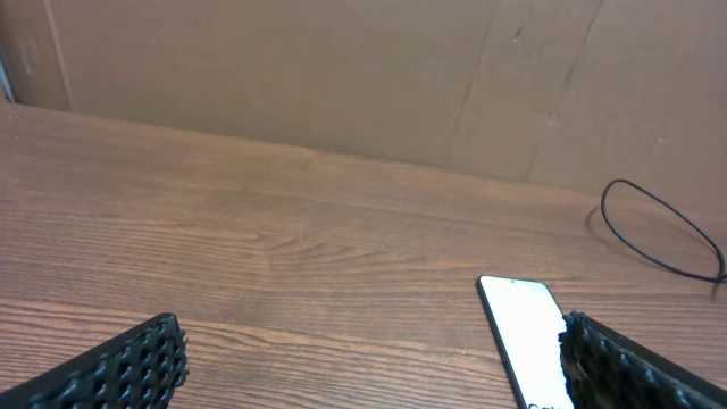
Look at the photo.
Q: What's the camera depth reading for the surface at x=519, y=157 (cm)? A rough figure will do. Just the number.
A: 63
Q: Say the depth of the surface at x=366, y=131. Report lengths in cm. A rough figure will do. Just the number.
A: 61
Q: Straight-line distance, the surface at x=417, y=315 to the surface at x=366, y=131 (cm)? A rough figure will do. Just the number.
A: 36
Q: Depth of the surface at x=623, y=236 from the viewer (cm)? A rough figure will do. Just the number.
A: 52
